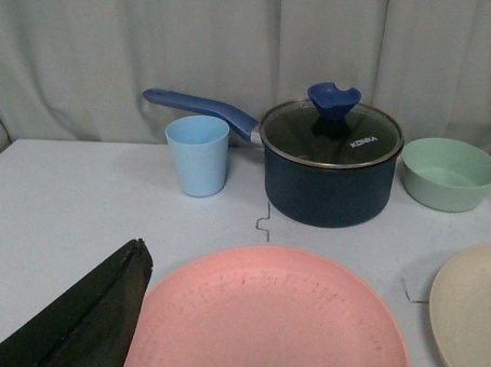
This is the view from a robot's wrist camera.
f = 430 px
With 12 o'clock as straight ahead, which is closer to the direction of the beige plate seen at x=461, y=282 for a viewer in front of the camera looking back at it: 3 o'clock or 9 o'clock?
Answer: 9 o'clock
If this image is rotated 90 degrees counterclockwise, would the light blue cup end up above or below the gripper?
Answer: below
Seen from the wrist camera, if the arm fetches the light blue cup and brings it back to the gripper's starting point, is the trip out a move to the left?
Answer: yes
